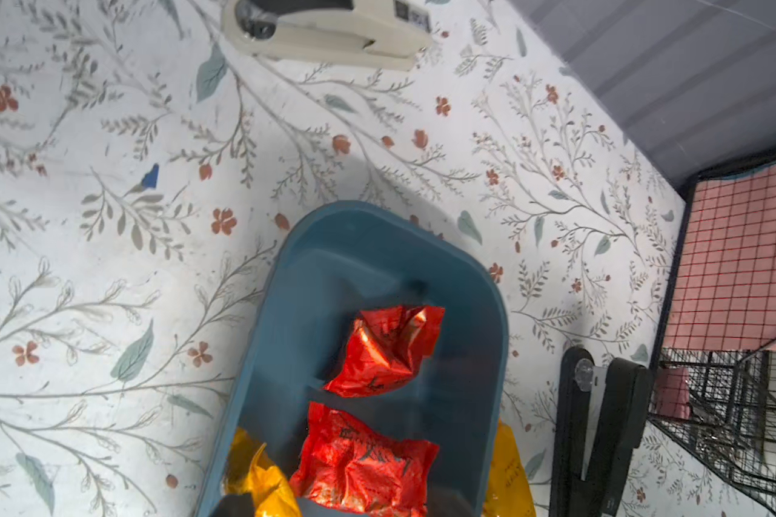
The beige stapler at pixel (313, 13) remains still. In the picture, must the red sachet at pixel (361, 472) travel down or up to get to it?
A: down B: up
B
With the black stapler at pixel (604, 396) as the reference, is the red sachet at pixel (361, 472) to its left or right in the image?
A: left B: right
A
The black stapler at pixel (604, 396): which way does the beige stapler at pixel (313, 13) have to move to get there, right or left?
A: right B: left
A
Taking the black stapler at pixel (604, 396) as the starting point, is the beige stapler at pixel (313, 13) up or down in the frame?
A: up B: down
A
